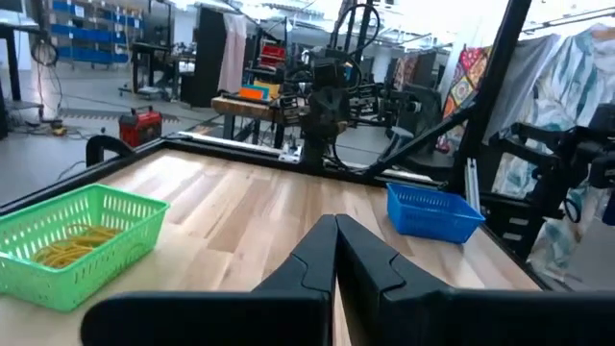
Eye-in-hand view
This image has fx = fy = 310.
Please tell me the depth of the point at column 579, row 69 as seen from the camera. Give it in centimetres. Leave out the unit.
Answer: 241.4
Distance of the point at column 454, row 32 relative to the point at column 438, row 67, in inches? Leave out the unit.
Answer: 19.8
